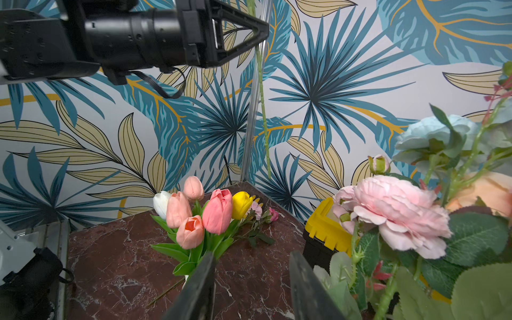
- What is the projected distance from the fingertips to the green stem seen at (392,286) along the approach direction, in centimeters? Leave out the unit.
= 4.2
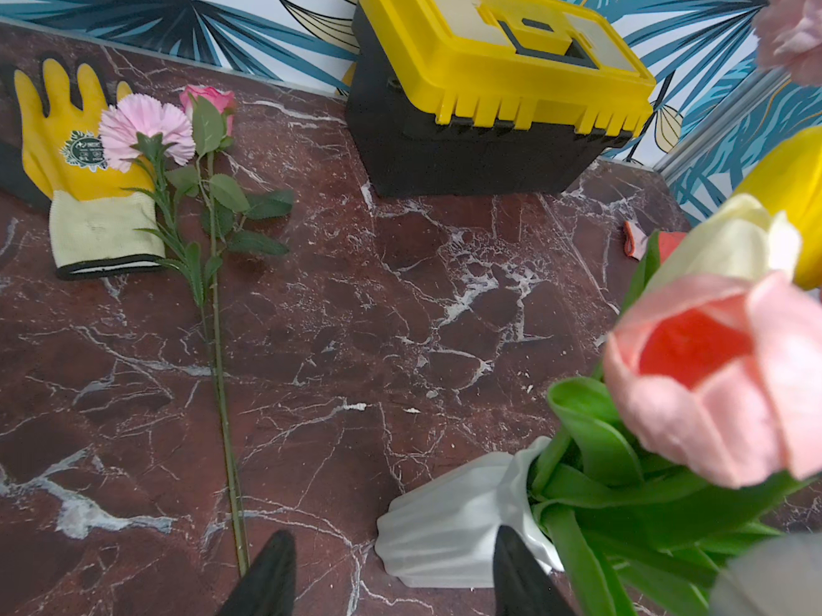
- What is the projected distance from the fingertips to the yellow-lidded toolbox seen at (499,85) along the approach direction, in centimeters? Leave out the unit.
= 38.7
